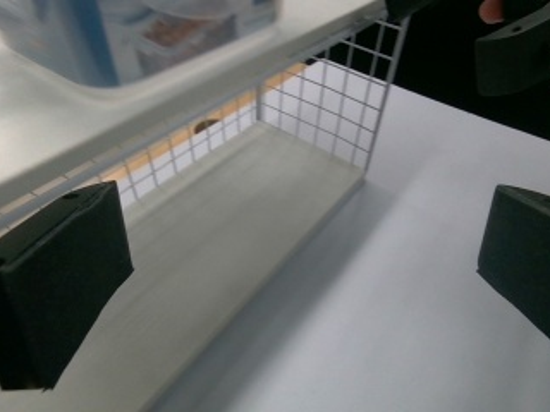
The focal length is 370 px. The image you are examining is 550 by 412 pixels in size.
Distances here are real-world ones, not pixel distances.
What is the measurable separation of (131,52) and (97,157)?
0.039m

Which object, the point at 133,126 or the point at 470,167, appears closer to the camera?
the point at 133,126

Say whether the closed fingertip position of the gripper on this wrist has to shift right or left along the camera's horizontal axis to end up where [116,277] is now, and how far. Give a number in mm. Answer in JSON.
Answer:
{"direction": "left", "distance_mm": 48}

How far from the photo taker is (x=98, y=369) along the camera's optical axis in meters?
0.251

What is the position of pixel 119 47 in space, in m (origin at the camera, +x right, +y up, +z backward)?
(-0.053, 0.055, -0.128)

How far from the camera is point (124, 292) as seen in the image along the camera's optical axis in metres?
0.293

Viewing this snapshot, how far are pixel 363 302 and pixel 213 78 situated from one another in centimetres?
22.9

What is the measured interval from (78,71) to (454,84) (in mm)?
656

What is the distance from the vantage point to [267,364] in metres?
0.273

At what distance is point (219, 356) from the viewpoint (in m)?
0.276

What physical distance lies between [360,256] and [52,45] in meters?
0.285

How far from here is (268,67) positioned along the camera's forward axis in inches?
7.17

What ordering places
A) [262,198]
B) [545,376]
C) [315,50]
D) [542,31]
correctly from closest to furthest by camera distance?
[542,31], [315,50], [545,376], [262,198]

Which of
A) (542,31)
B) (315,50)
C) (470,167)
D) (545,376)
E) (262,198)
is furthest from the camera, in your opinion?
(470,167)

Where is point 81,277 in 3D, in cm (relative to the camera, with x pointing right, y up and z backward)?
(-3.8, -1.4, -7.4)

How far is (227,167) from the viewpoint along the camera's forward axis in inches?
15.88

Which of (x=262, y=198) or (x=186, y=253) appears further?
(x=262, y=198)

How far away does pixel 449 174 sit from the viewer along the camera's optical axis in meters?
0.433

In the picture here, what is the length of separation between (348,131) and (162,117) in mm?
368

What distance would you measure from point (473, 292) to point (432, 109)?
12.06 inches

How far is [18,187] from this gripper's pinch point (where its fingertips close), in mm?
89

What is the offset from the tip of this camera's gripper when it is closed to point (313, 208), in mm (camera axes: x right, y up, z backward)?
(27, -1, -255)

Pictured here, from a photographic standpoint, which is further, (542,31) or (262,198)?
(262,198)

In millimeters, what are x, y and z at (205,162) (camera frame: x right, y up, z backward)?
(-76, 48, -408)

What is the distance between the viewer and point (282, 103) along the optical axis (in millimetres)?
512

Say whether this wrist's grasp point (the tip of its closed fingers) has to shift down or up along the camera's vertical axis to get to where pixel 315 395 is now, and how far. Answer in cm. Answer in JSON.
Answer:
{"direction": "down", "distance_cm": 13.1}

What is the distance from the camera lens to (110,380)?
247mm
